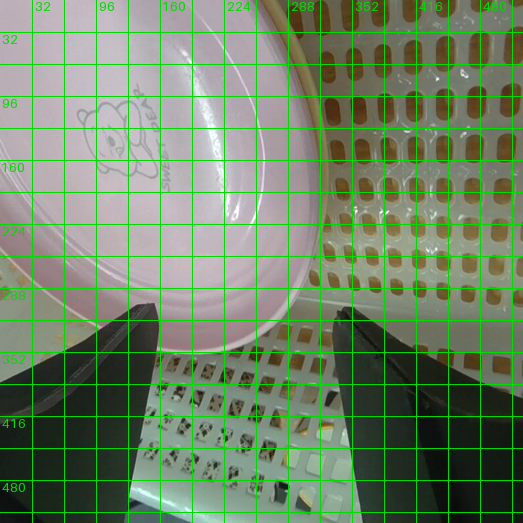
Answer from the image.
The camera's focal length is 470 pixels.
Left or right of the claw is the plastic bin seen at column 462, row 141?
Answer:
right
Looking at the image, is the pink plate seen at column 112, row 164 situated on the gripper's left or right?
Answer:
left
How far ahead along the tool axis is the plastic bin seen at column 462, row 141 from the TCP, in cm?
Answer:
around 4.8 cm
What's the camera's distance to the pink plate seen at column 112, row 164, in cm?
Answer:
around 21.1 cm
